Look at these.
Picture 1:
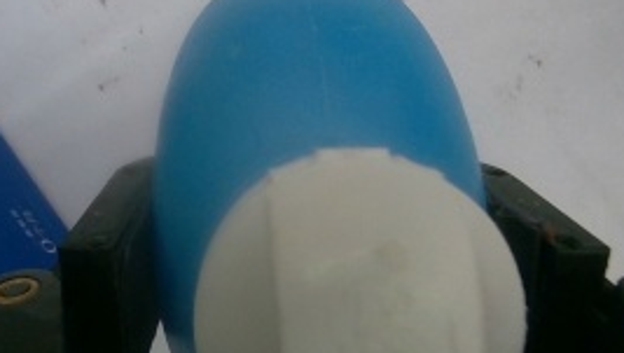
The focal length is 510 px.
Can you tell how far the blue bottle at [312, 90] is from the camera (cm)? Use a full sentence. The camera's distance to the blue bottle at [312, 90] comes out to 7.5 cm.
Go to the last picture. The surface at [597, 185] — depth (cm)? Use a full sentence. From where the picture was taken, the surface at [597, 185] is about 25.6 cm away.
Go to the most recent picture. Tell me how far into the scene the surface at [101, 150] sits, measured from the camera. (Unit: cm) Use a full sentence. The surface at [101, 150] lies at roughly 22.6 cm from the camera.
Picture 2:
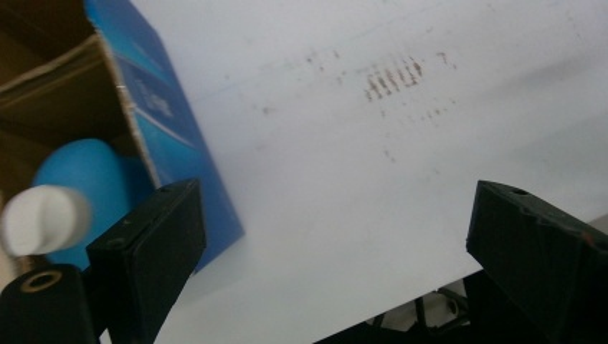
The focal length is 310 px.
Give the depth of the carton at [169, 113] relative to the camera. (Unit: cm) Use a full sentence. Looking through the camera, the carton at [169, 113] is about 25.4 cm away.
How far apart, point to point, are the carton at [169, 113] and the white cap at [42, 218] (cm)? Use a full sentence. As the crow flies, the carton at [169, 113] to the white cap at [42, 218] is 13.2 cm.
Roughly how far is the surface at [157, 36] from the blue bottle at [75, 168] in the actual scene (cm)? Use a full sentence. The blue bottle at [75, 168] lies at a distance from the surface at [157, 36] of about 21.7 cm.
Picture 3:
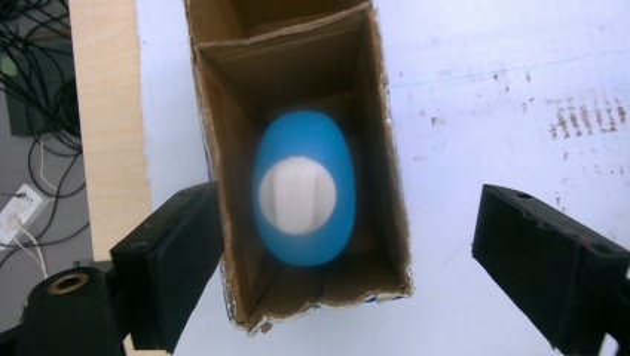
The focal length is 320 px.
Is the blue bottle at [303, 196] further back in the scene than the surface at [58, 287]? yes
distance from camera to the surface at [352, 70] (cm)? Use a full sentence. The range from the camera to the surface at [352, 70] is 25.5 cm.
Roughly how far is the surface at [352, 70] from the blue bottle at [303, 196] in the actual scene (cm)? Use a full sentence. The blue bottle at [303, 196] lies at a distance from the surface at [352, 70] of about 16.2 cm.
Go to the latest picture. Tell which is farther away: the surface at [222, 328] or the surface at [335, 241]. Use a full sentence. Of the pair the surface at [222, 328] and the surface at [335, 241], the one farther out is the surface at [222, 328].
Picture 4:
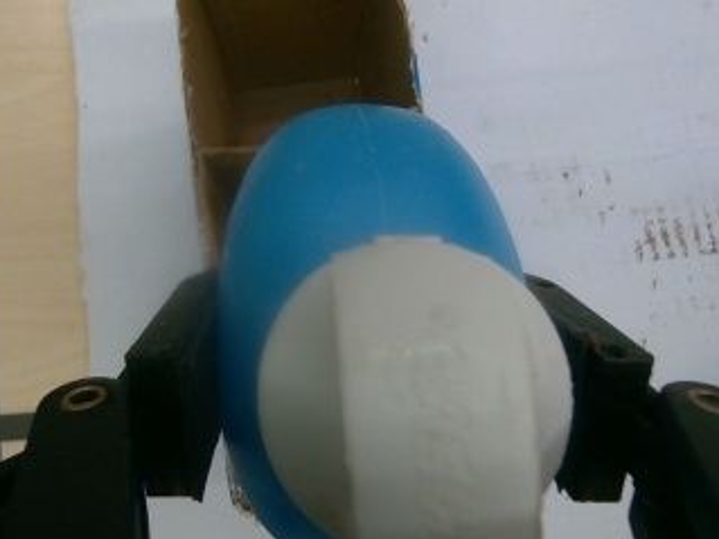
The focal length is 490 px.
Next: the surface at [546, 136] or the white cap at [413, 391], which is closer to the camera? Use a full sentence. Comparing the surface at [546, 136] with the white cap at [413, 391], the nearer to the camera is the white cap at [413, 391].
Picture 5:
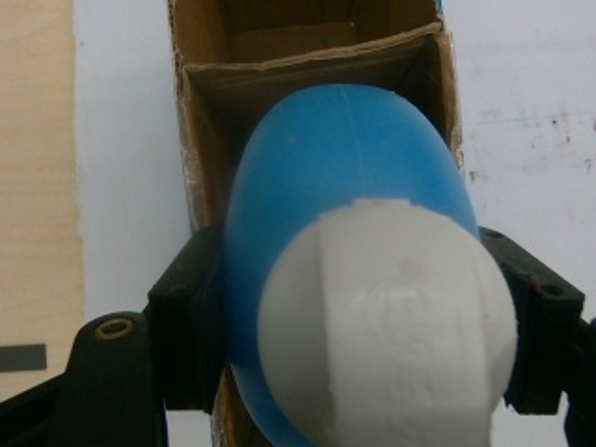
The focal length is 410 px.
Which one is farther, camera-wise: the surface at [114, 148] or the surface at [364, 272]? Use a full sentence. Comparing the surface at [114, 148] with the surface at [364, 272], the object at greater depth is the surface at [114, 148].
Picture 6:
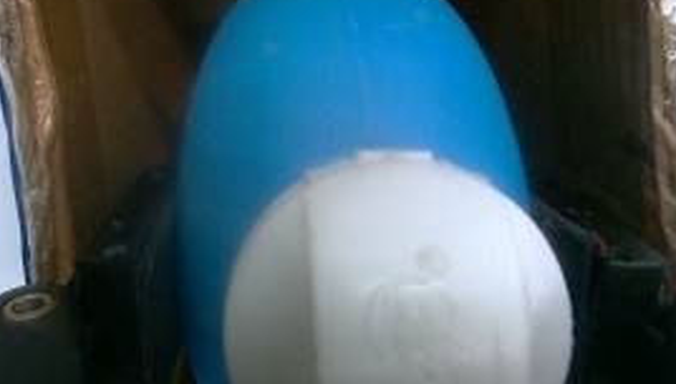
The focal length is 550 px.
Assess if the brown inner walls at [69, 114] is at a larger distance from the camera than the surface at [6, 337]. yes
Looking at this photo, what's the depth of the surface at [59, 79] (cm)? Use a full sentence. The estimated depth of the surface at [59, 79] from the camera is 8.3 cm.
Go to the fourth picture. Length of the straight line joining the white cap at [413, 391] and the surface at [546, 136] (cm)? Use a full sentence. The vector from the white cap at [413, 391] to the surface at [546, 136] has a length of 37.6 cm.
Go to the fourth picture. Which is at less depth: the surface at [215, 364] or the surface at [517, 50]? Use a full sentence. Between the surface at [215, 364] and the surface at [517, 50], the one more in the foreground is the surface at [215, 364].
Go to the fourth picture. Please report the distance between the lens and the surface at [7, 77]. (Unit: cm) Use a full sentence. Judging by eye, the surface at [7, 77] is 37.5 cm from the camera.
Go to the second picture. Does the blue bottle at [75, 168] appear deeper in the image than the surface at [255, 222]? no
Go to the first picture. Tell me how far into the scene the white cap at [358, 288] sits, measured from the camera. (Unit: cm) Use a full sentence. The distance between the lens and the white cap at [358, 288] is 5.4 cm.
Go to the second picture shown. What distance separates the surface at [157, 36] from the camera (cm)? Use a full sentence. Looking through the camera, the surface at [157, 36] is about 33.2 cm away.
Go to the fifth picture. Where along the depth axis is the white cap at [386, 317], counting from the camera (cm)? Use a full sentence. The white cap at [386, 317] lies at roughly 5.2 cm from the camera.
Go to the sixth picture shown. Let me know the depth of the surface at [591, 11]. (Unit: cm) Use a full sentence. The z-distance from the camera to the surface at [591, 11] is 9.5 cm.
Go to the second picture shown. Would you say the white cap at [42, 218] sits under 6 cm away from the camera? no
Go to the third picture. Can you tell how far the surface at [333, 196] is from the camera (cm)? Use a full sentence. Judging by eye, the surface at [333, 196] is 13.6 cm from the camera.
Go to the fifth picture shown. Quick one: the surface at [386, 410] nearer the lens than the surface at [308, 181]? yes
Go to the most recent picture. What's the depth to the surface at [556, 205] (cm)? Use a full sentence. The camera is separated from the surface at [556, 205] by 8.2 cm.
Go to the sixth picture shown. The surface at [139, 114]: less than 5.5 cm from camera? no
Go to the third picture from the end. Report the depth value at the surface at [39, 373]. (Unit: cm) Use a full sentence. In camera coordinates, the surface at [39, 373] has a depth of 36.4 cm.
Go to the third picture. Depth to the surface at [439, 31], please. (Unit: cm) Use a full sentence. The camera sees the surface at [439, 31] at a depth of 32.8 cm.
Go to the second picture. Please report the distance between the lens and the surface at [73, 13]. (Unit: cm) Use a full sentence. The surface at [73, 13] appears at a camera distance of 27.6 cm.
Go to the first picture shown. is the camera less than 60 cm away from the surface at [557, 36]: yes
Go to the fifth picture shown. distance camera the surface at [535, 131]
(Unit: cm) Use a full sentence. Seen from the camera, the surface at [535, 131] lies at a depth of 30.6 cm.
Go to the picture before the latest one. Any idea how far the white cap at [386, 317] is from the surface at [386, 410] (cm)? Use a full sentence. The direct distance between the white cap at [386, 317] and the surface at [386, 410] works out to 1.1 cm.
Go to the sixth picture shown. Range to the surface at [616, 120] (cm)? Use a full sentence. In camera coordinates, the surface at [616, 120] has a depth of 9.3 cm.
